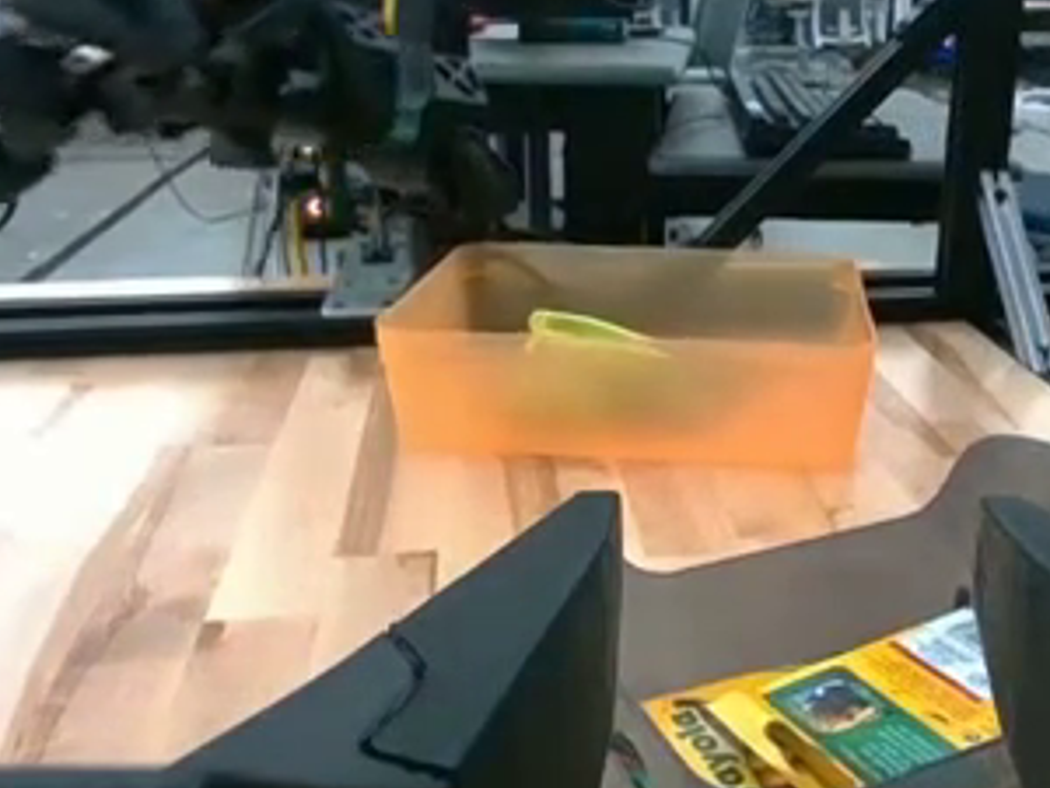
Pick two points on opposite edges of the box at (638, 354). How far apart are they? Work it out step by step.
True span ≈ 24.2 cm
Opposite edges: (378, 342), (868, 365)
Apparent span = √((868 − 378)² + (365 − 342)²) = 491 px
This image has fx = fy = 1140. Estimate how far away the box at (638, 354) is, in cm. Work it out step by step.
Distance = focal length × true span / apparent span = 1140 × 24.2 / 491 = 56.2 cm
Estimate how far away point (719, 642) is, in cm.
40.6
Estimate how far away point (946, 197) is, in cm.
81.6
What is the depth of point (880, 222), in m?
0.920
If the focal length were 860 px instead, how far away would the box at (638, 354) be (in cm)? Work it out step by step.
Distance = focal length × true span / apparent span = 860 × 24.2 / 491 = 42.4 cm
